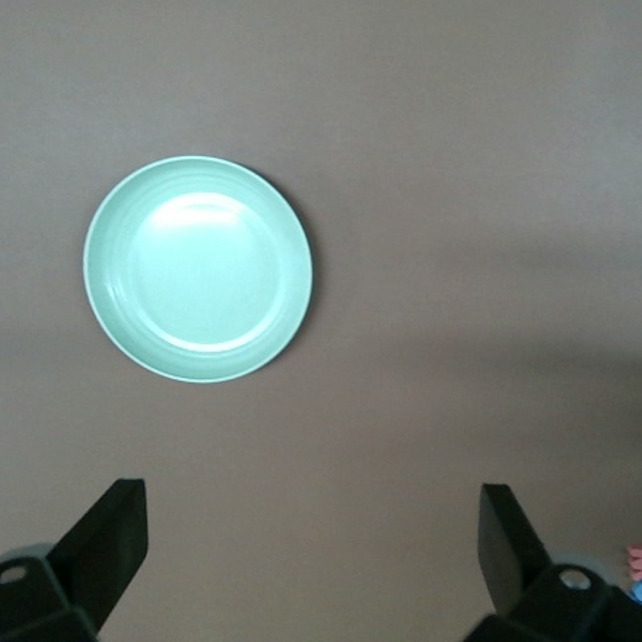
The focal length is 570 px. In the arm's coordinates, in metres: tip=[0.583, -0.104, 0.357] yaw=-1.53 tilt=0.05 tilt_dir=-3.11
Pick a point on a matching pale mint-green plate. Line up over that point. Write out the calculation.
Matching pale mint-green plate: at (197, 270)
Where the gripper would land: (339, 310)
Offset right in the image ≈ -0.127 m
Offset up in the image ≈ 0.041 m
Image right, in the arm's axes = (cos(yaw), sin(yaw)) = (cos(-1.53), sin(-1.53)) = (0.041, -0.999)
Image up, in the arm's axes = (-sin(yaw), cos(yaw)) = (0.999, 0.041)
Move = offset right × image right + offset up × image up = -0.127 × (0.041, -0.999) + 0.041 × (0.999, 0.041) = (0.036, 0.129) m
Goal = tip + move = (0.583, -0.104) + (0.036, 0.129) = (0.619, 0.025) m
Distance to move = √(0.036² + 0.129²) = 0.134 m
Lined up before the move (within 0.02 m)? 0.134 ≥ 0.02, so no
